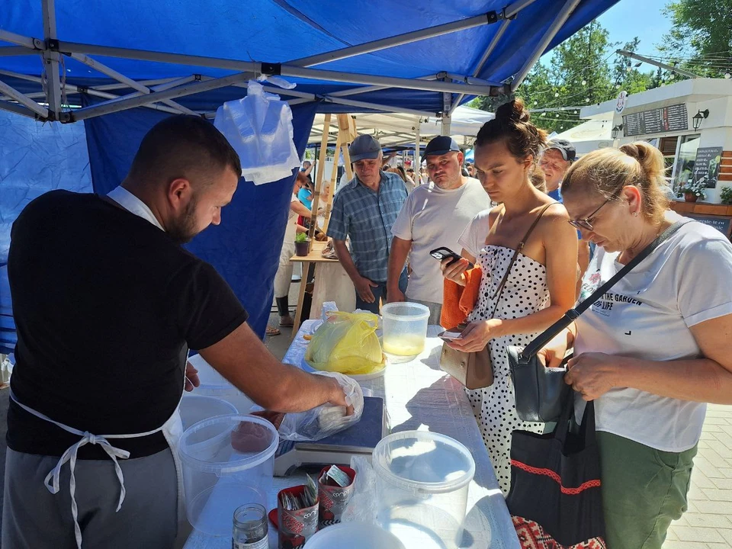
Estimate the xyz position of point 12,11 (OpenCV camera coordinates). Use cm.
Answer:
(-151, -113, 192)

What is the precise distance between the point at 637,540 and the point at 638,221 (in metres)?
0.90

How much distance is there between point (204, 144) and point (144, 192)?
18 cm

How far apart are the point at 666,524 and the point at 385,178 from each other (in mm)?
2980

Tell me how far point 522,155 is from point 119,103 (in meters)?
1.96

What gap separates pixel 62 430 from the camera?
3.28 feet

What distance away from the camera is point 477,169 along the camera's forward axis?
1.85 meters

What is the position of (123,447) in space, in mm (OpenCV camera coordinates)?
(-542, 387, 1006)

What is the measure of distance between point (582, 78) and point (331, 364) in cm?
3513

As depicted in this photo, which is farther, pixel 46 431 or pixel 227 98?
pixel 227 98

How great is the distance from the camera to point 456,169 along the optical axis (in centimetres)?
297

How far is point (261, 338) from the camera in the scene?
164 inches

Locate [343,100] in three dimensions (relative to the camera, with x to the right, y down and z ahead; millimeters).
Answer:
(-168, -1301, 3355)

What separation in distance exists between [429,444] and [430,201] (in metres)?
2.10

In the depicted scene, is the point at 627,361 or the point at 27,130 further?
the point at 27,130

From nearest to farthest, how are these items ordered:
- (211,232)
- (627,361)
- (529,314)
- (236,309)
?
(236,309) → (627,361) → (529,314) → (211,232)

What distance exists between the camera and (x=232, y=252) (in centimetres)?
366

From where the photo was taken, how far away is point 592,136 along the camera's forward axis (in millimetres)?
16812

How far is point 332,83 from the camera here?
3062 millimetres

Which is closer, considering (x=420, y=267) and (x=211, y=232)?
(x=420, y=267)

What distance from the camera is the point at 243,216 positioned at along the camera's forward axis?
141 inches

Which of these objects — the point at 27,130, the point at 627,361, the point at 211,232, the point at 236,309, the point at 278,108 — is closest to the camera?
the point at 236,309

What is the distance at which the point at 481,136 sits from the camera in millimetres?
1807
